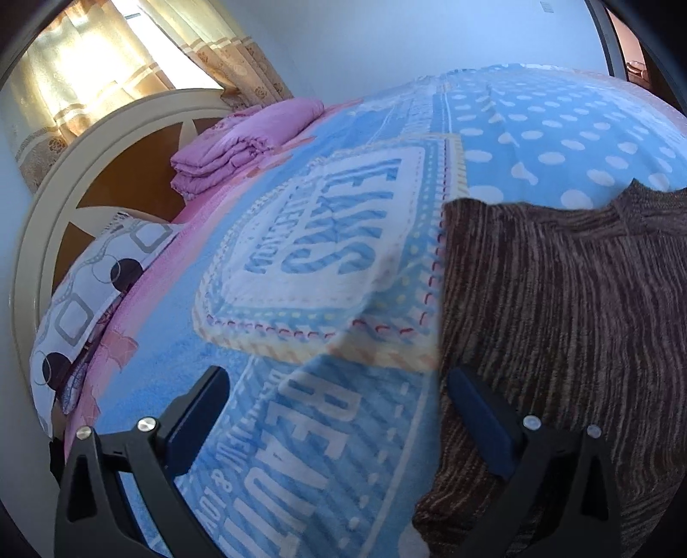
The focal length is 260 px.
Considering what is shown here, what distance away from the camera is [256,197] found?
1.345ft

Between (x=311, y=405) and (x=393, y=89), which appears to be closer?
(x=311, y=405)

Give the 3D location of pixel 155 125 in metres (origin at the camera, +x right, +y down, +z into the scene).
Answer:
(-0.712, -0.662, 0.696)

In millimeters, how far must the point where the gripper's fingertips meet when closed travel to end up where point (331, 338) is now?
21

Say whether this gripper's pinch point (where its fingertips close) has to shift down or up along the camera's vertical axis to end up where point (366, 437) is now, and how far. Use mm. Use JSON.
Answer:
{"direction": "down", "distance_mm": 29}

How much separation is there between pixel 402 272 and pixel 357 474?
117 millimetres

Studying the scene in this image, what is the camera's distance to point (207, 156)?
713 millimetres

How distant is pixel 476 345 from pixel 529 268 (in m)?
0.05

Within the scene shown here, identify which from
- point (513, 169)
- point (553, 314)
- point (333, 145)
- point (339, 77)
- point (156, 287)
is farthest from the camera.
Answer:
point (339, 77)

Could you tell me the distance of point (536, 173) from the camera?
16.2 cm

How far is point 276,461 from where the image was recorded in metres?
0.11

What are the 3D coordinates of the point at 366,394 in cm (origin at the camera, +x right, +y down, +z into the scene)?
(1.5, 4.8, 11.6)

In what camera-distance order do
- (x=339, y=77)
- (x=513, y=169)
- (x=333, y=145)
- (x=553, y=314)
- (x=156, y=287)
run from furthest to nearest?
(x=339, y=77)
(x=333, y=145)
(x=156, y=287)
(x=513, y=169)
(x=553, y=314)

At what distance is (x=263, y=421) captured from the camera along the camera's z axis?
0.13m

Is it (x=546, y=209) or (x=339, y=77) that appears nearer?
(x=546, y=209)

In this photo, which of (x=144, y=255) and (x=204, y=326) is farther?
(x=144, y=255)

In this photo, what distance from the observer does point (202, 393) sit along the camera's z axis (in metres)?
0.08

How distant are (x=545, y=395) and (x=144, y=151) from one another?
116.1 centimetres

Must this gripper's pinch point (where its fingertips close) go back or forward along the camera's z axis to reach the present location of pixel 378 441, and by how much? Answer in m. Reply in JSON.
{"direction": "back", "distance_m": 0.031}

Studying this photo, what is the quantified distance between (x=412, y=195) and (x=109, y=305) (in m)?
0.59

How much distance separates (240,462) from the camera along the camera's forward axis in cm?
11.7

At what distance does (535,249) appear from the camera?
112 mm

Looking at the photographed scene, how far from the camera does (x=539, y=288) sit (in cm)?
9.9

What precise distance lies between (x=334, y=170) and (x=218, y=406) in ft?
1.02

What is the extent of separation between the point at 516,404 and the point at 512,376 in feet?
0.04

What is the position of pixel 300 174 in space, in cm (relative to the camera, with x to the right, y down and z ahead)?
(-5.4, -18.5, 38.0)

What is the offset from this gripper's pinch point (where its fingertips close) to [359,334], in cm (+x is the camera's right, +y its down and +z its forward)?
(1.3, -1.2, 0.8)
